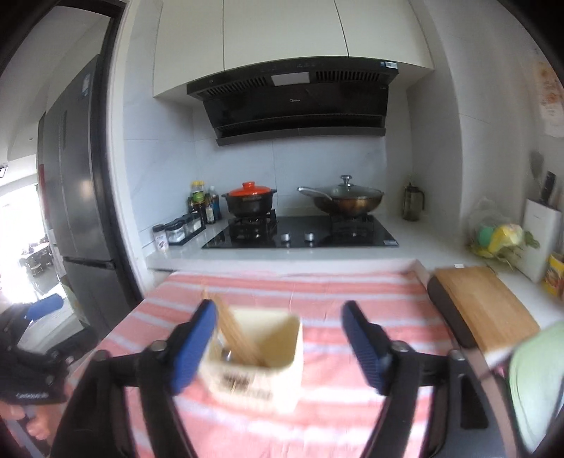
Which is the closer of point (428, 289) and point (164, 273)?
point (428, 289)

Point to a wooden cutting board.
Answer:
(483, 303)

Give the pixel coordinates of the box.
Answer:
(253, 384)

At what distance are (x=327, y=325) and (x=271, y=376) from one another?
0.258 meters

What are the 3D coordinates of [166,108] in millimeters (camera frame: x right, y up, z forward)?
(-568, 690, 840)

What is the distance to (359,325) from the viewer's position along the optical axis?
9.1 centimetres

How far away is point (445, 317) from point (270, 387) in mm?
422

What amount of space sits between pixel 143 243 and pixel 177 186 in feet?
1.252

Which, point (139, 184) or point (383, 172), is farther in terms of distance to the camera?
point (383, 172)

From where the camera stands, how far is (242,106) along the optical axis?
87.2cm

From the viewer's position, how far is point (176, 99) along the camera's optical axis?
2.782ft

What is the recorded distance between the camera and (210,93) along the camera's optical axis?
2.544 ft

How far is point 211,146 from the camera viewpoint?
1.146 meters

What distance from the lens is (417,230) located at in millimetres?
823

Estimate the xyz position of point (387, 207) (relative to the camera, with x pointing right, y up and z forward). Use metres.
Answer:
(0.611, 0.200, 1.087)

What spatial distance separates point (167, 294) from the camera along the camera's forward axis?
621 millimetres

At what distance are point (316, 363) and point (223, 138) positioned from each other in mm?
1090

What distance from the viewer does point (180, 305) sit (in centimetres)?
56.5

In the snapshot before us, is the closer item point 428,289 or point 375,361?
point 375,361
